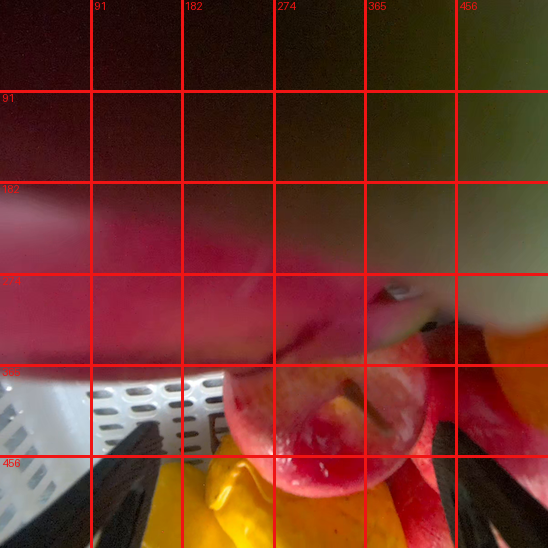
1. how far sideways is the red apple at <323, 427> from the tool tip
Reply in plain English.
Something like 0.8 centimetres right.
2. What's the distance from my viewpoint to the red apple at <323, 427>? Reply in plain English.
7.5 centimetres or so.
